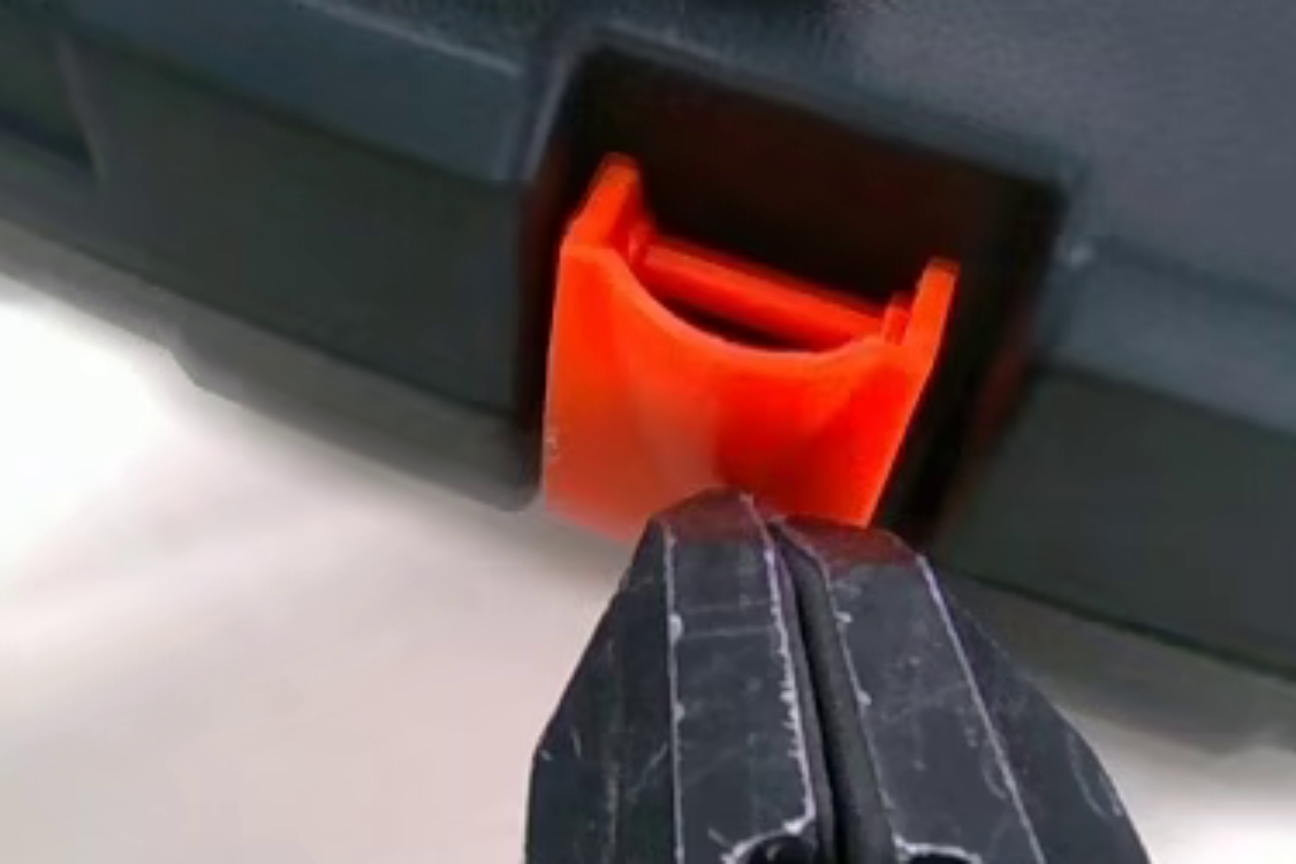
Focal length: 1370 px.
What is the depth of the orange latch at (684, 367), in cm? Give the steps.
Real span ≈ 2.6 cm
Endpoints: (553, 324), (904, 440)
Span in the image = √((904 - 553)² + (440 - 324)²) = 370 px
Depth = focal length × real span / span in the image = 1370 × 2.6 / 370 = 9.6 cm
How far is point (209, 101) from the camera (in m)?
0.097
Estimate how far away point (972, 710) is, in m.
0.069
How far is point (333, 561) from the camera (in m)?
0.130
